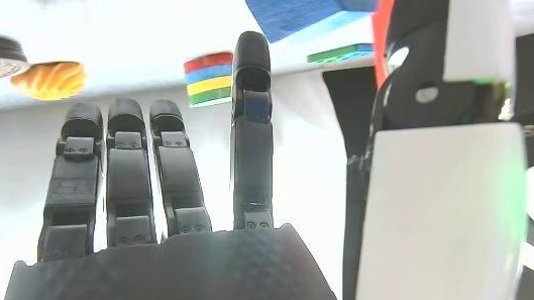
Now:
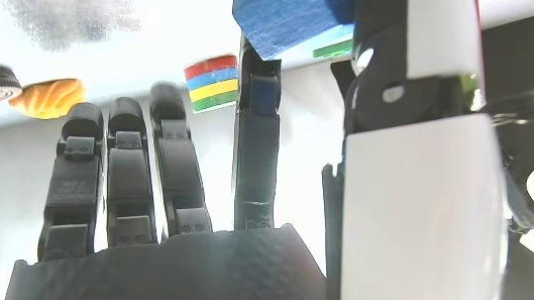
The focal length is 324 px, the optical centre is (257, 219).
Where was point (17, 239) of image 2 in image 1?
[9, 227]
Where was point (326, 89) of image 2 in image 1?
[318, 96]
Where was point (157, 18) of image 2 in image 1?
[165, 6]
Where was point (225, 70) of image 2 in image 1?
[224, 66]
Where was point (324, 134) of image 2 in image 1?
[315, 139]
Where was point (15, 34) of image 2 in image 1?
[31, 8]
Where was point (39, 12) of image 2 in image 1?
out of view
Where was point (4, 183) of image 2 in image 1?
out of view
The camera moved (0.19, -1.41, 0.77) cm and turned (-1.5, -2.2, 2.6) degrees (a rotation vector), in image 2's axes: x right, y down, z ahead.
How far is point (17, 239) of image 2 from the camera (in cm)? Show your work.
Same point in image 1: (9, 227)
Lens distortion: too large to triangulate
Depth ≈ 32.6 cm
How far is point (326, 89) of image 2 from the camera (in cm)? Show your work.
Same point in image 1: (318, 96)
Lens distortion: small
Corrected for the turn = (318, 96) rotated by (1.5, 2.2, -2.6) degrees = (326, 82)
Disparity in y = 82 − 89 = -7 px, too small to triangulate
Depth ≈ 54.1 cm
